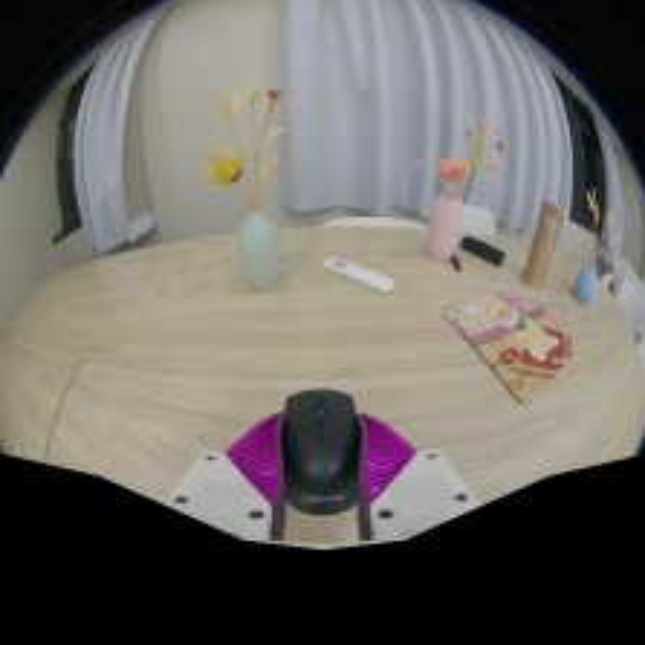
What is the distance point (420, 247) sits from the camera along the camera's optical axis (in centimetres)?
56.6

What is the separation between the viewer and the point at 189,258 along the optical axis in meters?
0.554

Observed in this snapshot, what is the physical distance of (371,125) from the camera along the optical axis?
27.96 inches

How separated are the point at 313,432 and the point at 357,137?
3.392 feet

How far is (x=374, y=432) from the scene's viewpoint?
11.5cm

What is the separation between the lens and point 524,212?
92.3 centimetres

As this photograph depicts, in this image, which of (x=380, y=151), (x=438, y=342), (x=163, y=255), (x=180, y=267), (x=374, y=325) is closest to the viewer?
(x=438, y=342)

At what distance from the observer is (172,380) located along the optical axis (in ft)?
0.922

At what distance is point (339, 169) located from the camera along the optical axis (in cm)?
88.3

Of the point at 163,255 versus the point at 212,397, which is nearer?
the point at 212,397

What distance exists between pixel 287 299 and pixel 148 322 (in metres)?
0.256

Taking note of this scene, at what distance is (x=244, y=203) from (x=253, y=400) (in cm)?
97.7

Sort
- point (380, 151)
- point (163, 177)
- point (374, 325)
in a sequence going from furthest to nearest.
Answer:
point (163, 177) > point (380, 151) > point (374, 325)

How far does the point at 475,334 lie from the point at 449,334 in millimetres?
45

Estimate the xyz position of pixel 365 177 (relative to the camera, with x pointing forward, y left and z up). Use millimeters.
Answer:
(876, -171, 572)

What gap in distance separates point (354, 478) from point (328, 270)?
414 mm

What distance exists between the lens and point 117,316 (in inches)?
15.21

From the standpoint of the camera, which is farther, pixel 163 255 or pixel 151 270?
pixel 163 255

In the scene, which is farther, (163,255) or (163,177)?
(163,177)

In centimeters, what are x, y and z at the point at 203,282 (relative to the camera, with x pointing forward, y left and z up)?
(46.2, 23.7, 8.0)

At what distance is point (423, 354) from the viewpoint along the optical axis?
0.311 meters

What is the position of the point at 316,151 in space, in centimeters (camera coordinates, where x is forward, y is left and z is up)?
(80.9, 2.3, 65.2)

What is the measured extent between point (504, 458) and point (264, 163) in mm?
1149
